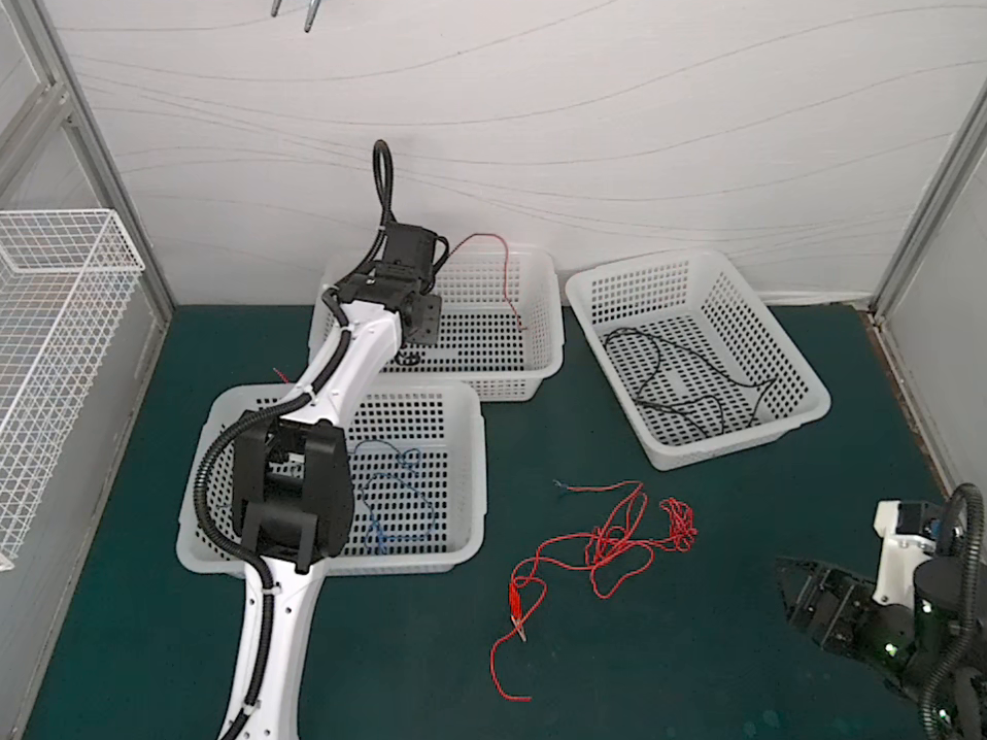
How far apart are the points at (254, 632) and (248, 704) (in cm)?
6.0
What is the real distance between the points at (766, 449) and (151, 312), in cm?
98.6
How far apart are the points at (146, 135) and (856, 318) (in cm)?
111.7
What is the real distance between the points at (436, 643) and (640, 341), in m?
0.57
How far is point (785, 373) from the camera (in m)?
1.06
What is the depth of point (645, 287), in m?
1.19
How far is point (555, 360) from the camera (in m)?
1.05
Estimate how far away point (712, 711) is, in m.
0.84
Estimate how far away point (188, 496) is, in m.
0.90
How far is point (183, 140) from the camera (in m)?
1.03
